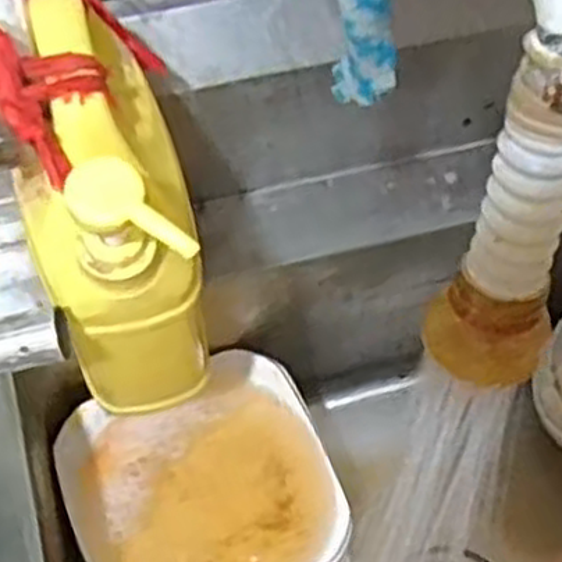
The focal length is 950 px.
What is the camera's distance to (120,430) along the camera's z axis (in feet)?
2.27

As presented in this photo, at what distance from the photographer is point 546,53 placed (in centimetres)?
27.0

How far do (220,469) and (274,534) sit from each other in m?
0.06

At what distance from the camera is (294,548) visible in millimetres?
667

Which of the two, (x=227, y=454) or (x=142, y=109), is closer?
(x=142, y=109)

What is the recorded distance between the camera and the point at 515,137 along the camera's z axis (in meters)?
0.29

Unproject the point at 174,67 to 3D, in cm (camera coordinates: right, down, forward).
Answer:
(-5.9, -11.9, 55.0)

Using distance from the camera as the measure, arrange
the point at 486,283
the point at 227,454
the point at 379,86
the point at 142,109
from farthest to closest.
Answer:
the point at 227,454 → the point at 142,109 → the point at 379,86 → the point at 486,283

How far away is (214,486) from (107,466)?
0.08 meters

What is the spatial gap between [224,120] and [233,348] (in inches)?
7.45

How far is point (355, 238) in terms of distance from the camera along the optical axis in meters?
0.64

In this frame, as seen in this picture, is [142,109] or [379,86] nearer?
[379,86]

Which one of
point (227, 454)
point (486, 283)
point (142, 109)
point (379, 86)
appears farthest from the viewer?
point (227, 454)

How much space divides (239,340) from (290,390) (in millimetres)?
53

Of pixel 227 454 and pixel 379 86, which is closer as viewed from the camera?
pixel 379 86

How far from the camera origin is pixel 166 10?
21.23 inches

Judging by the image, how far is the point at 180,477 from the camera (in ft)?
2.30

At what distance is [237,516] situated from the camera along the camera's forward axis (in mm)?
672

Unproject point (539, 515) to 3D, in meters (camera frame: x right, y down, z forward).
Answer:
(0.211, 0.191, 0.756)

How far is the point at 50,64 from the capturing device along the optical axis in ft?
1.34

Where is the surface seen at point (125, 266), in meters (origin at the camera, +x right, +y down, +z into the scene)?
(-0.062, -0.006, 0.394)

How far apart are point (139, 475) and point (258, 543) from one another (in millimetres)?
95

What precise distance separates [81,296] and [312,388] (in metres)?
0.43
